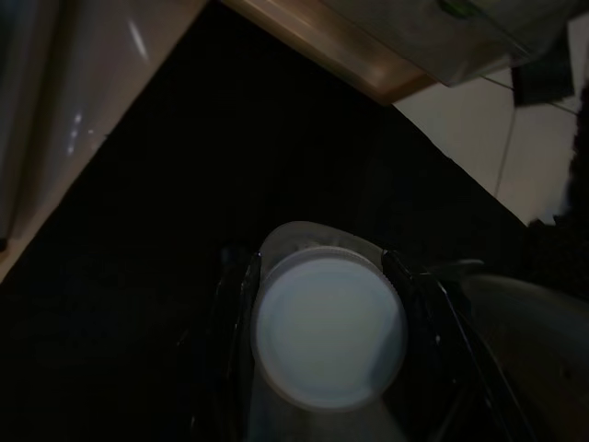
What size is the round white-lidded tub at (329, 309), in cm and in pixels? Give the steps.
Physical span ≈ 3.5 cm
Edge pixels: (329, 247), (329, 410)
Apparent span = 410 − 247 = 163 px
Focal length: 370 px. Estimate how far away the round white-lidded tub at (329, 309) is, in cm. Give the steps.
Depth = focal length × physical span / apparent span = 370 × 3.5 / 163 = 7.9 cm
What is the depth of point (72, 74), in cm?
51.5
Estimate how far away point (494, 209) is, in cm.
74.5
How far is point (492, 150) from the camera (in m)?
0.762
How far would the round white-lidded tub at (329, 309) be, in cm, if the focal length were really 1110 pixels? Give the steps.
Depth = focal length × physical span / apparent span = 1110 × 3.5 / 163 = 23.8 cm
